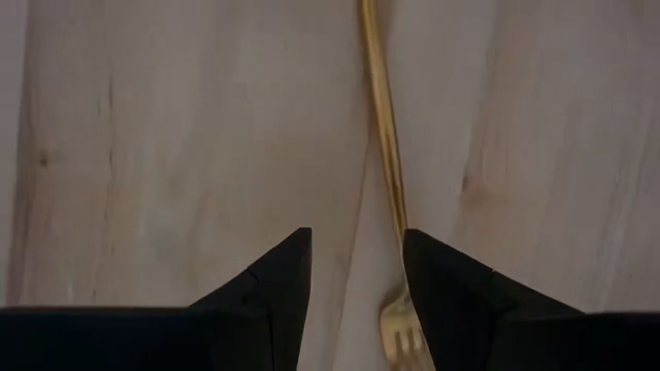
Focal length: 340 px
**To aim at the gold fork at column 384, row 144, where should the TCP go, across and up or down? I need it in m.**
right by 0.013 meters, then up by 0.023 meters

**how far do the fingers have to go forward to get to the gold fork at column 384, row 144
I need it in m.**
0.051 meters

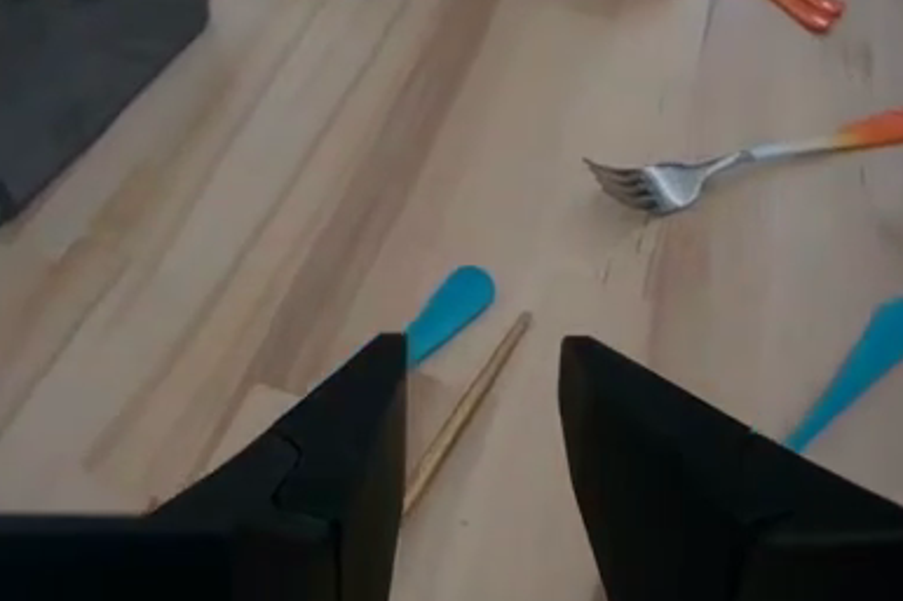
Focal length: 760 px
**how far do the fingers have to go forward to get to the blue handle at column 449, row 311
I need it in m.**
0.178 meters

